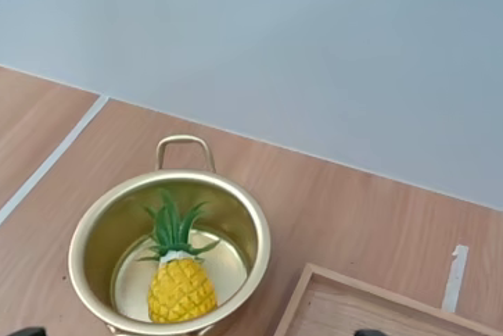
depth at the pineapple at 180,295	0.430 meters
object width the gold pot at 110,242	0.162 meters
